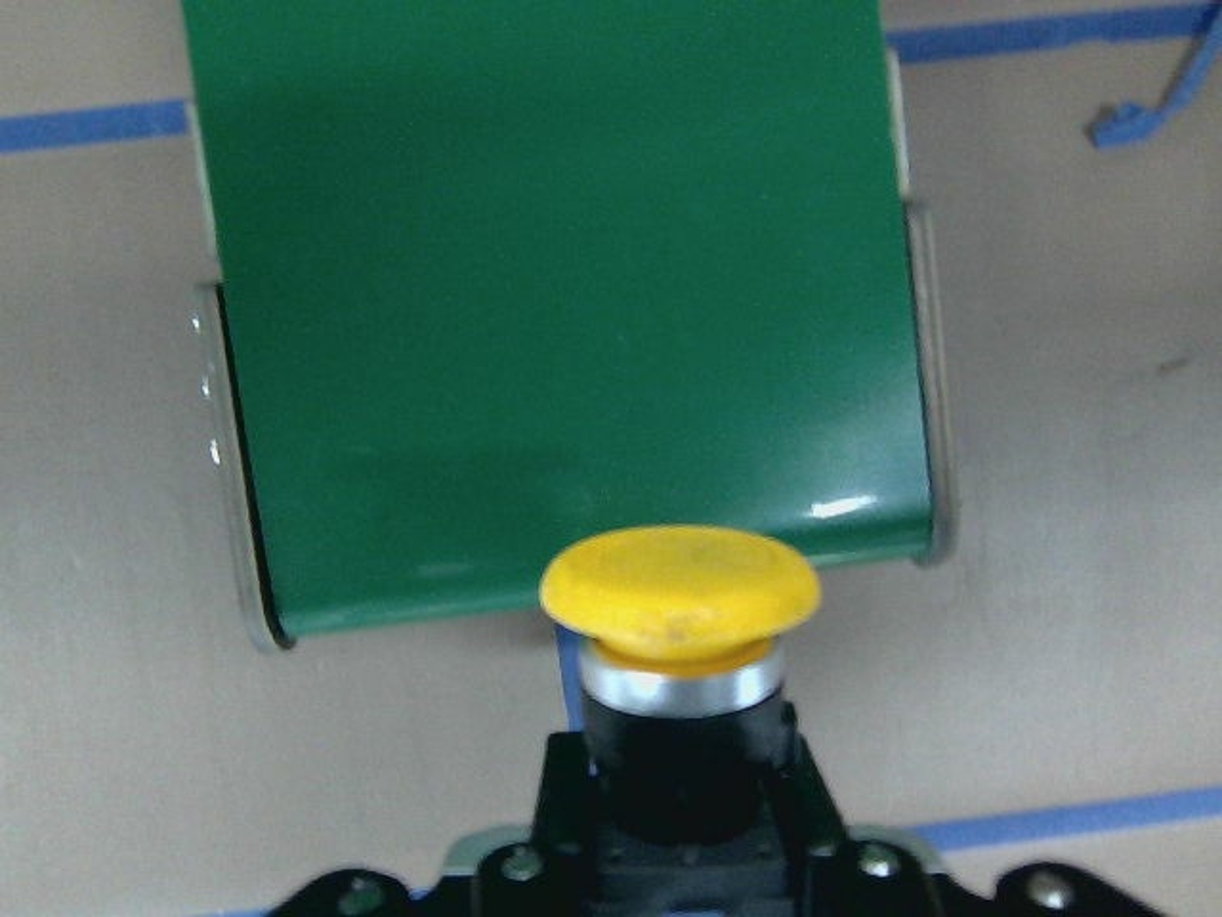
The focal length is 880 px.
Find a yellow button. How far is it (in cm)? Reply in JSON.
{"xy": [690, 597], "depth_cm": 12.7}
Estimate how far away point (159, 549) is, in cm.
26.4
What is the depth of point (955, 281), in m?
0.271
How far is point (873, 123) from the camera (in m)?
0.193
